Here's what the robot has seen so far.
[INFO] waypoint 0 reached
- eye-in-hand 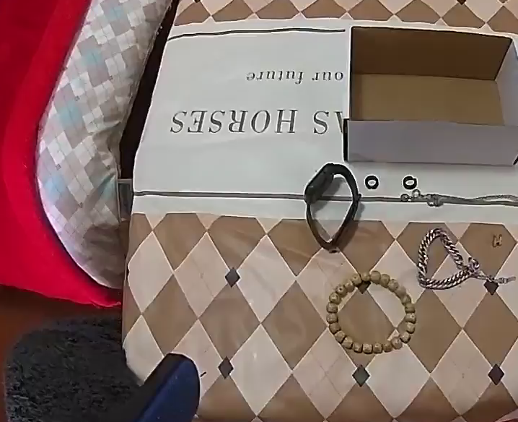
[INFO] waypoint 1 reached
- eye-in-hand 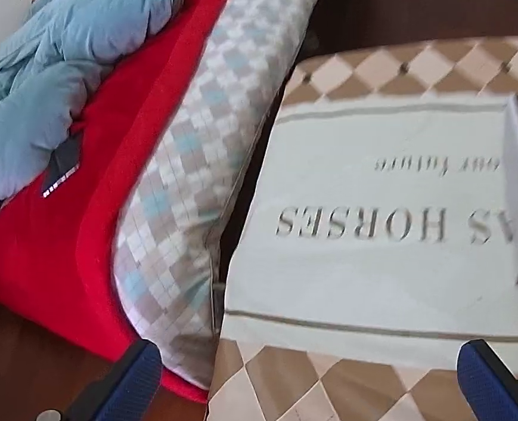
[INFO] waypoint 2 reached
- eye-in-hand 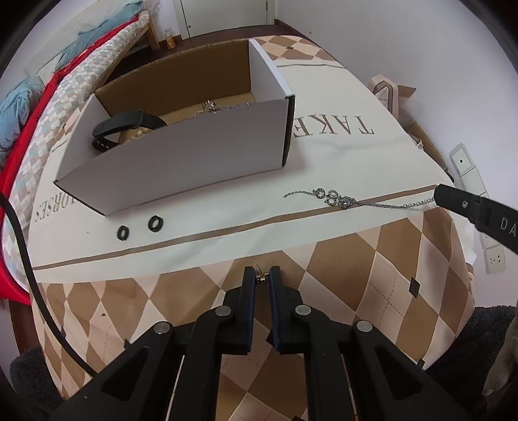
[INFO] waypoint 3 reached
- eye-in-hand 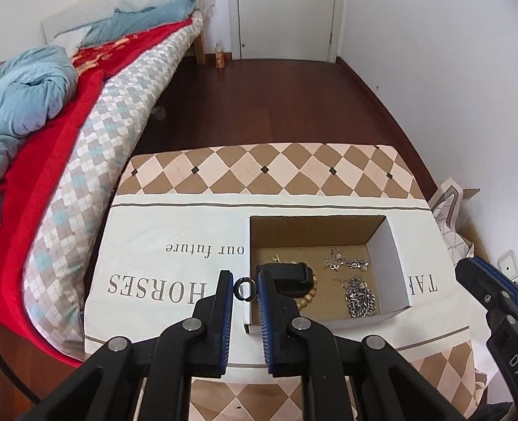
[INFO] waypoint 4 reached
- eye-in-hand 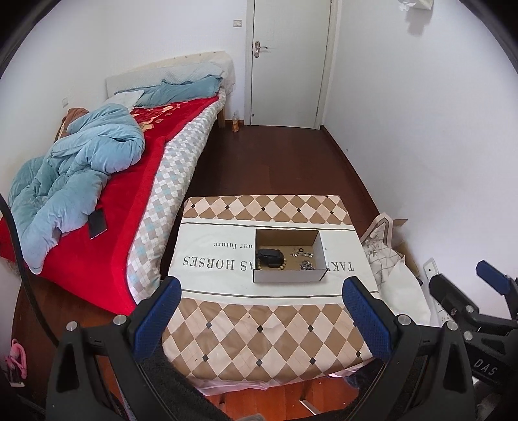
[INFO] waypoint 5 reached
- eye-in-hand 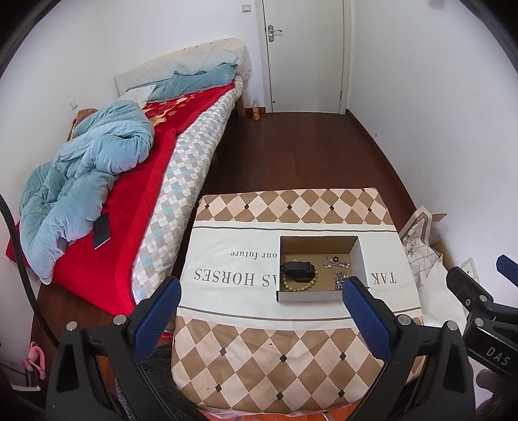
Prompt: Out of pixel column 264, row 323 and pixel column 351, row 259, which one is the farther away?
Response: pixel column 351, row 259

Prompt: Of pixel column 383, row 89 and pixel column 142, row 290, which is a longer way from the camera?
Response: pixel column 383, row 89

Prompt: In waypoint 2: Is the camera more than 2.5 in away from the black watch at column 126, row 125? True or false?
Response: true

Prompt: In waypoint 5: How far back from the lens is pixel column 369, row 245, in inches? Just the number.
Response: 17.6

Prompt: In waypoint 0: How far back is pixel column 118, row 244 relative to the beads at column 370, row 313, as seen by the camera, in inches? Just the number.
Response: 7.6

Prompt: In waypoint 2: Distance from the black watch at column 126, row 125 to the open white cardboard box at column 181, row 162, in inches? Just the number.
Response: 2.9

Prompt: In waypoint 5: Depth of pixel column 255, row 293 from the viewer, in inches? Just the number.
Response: 16.0

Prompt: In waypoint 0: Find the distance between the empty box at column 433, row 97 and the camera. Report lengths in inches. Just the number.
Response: 17.4

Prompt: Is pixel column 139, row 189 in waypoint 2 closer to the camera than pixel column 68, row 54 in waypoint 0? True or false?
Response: true

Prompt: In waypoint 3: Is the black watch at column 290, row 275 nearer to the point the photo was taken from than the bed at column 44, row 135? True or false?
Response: true

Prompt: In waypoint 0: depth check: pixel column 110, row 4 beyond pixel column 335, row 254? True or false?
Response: true

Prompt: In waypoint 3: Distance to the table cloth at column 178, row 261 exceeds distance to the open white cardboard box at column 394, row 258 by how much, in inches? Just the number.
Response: 2.3

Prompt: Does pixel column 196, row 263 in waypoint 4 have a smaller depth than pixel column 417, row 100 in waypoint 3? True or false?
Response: true

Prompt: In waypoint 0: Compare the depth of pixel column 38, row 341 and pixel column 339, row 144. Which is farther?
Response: pixel column 339, row 144

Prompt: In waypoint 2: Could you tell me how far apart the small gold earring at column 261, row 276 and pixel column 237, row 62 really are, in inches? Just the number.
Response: 7.9

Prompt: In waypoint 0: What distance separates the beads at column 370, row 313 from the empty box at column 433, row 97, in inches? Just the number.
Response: 9.6

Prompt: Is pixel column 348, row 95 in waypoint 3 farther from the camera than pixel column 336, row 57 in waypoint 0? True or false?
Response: true

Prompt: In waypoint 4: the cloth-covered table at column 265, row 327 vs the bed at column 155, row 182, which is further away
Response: bed

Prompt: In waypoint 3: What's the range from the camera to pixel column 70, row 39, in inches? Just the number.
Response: 43.6

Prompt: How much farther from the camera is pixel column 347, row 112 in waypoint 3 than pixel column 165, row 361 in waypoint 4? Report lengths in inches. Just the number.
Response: 40.3

